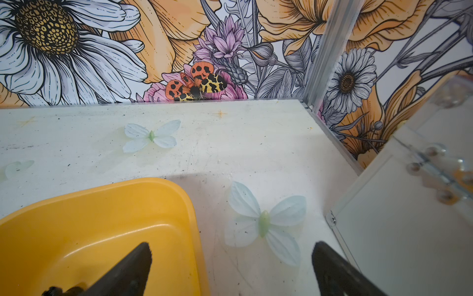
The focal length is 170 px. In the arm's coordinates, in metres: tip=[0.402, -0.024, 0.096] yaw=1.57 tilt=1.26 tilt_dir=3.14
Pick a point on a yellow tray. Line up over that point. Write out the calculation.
Yellow tray: at (66, 237)
Going straight down, the gripper lands at: (228, 286)
Error right in the picture ≈ -0.156 m
Error up in the picture ≈ 0.031 m
Picture right, in the arm's axes = (cos(yaw), sin(yaw)) = (cos(1.57), sin(1.57)) = (0.001, 1.000)
Picture up, in the arm's axes = (-sin(yaw), cos(yaw)) = (-1.000, 0.001)
Move = error right × picture right + error up × picture up = -0.156 × (0.001, 1.000) + 0.031 × (-1.000, 0.001) = (-0.031, -0.156) m
New position = tip + move = (0.402, -0.024) + (-0.031, -0.156) = (0.371, -0.180) m
Distance to move = √((-0.031)² + (-0.156)²) = 0.159 m
Already lined up (within 0.02 m)? 0.159 ≥ 0.02, so no
